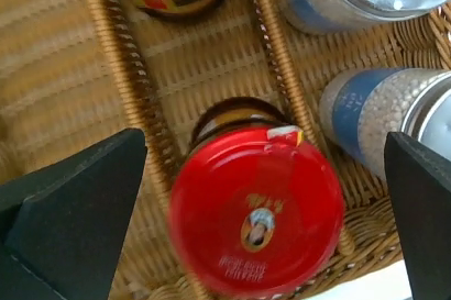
<question>Robot, how far are your fingertips from the red-lidded jar near (255, 211) in centimetres?</question>
<answer>3.1 centimeters</answer>
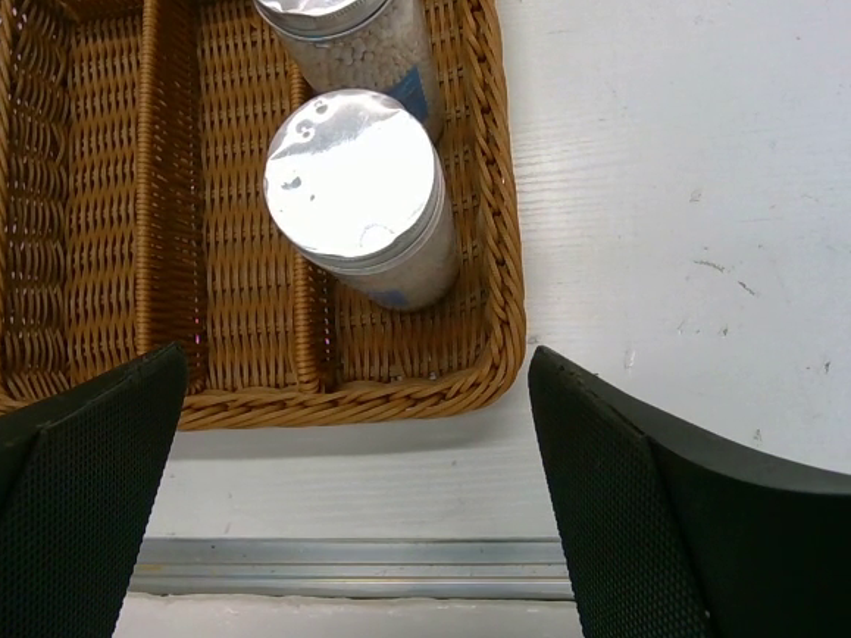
<question>Robot, how far are your fingertips from the metal rail near (352, 569) in centimetres?</question>
<answer>22.2 centimeters</answer>
